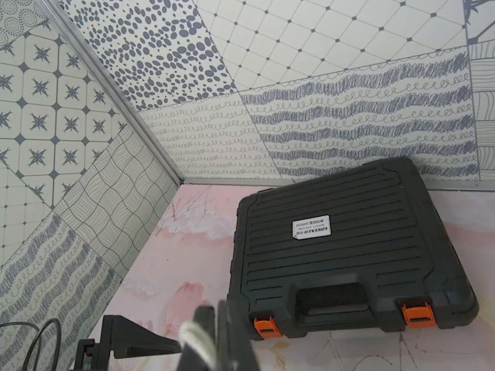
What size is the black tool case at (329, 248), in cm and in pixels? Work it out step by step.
Actual size ≈ 35.7 cm
Edges: (233, 254), (450, 241)
Apparent size = sqrt((450 - 233)^2 + (254 - 241)^2) = 217 px
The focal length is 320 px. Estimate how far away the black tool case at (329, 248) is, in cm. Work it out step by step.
Distance from the camera = focal length * actual size / apparent size = 320 * 35.7 / 217 = 52.6 cm
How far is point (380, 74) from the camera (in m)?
0.554
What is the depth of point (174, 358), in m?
0.632
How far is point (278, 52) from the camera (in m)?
0.617
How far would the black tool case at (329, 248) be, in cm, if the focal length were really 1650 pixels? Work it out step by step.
Distance from the camera = focal length * actual size / apparent size = 1650 * 35.7 / 217 = 271.5 cm
